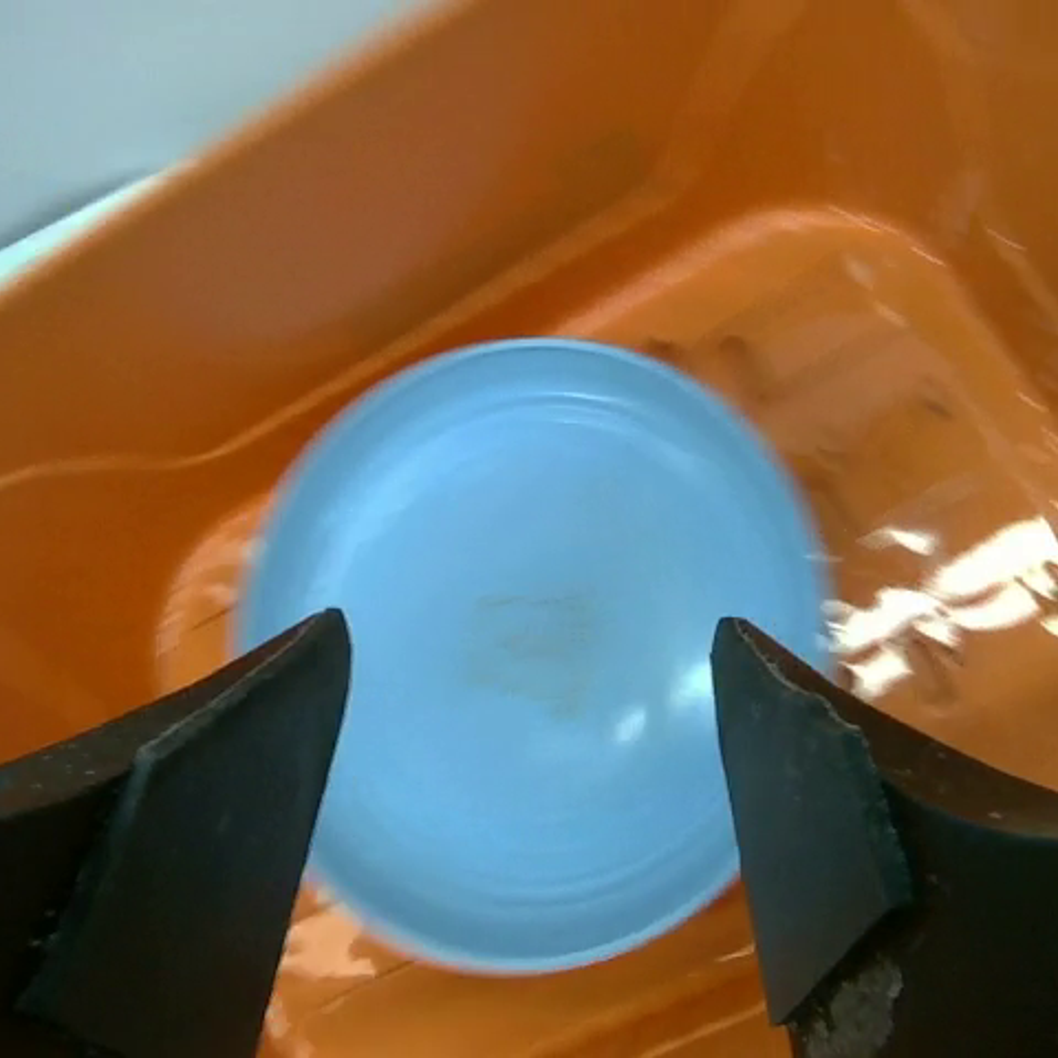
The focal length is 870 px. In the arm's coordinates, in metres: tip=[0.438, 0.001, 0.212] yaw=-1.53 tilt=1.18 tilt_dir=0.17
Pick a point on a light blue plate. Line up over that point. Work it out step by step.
Light blue plate: at (536, 519)
Where the gripper would land: (669, 704)
Gap right in the picture ≈ -0.043 m
Gap up in the picture ≈ 0.064 m
Picture right, in the arm's axes = (cos(yaw), sin(yaw)) = (cos(-1.53), sin(-1.53)) = (0.041, -0.999)
Picture up, in the arm's axes = (-sin(yaw), cos(yaw)) = (0.999, 0.041)
Move = gap right × picture right + gap up × picture up = -0.043 × (0.041, -0.999) + 0.064 × (0.999, 0.041) = (0.062, 0.046) m
Target = tip + move = (0.438, 0.001) + (0.062, 0.046) = (0.500, 0.047) m
Distance to move = √(0.062² + 0.046²) = 0.077 m
Lined up before moving (within 0.02 m)? 0.077 ≥ 0.02, so no
